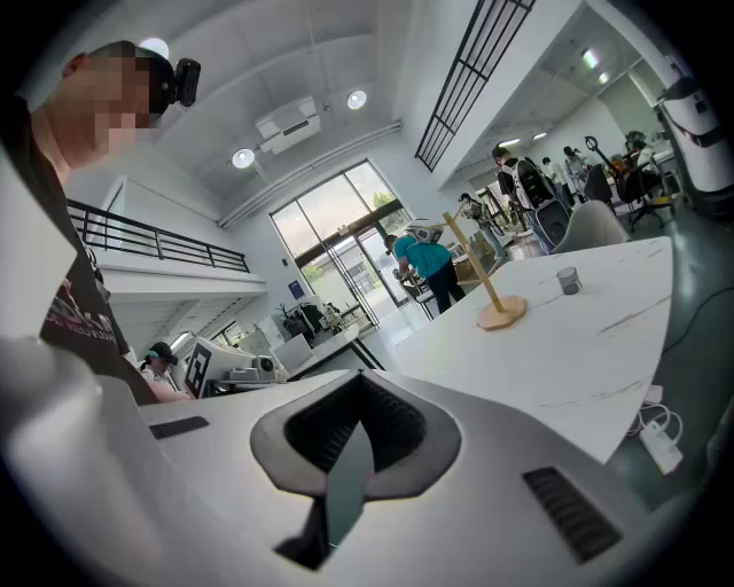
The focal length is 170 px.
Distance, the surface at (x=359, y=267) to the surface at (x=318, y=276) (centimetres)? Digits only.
113.0
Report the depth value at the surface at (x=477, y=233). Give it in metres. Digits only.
3.938
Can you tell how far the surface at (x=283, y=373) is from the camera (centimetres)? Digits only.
152.2
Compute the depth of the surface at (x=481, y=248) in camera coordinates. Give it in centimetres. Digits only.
399.9
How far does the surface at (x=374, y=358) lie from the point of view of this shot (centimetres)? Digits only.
191.9
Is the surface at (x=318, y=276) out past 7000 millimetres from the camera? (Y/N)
N.
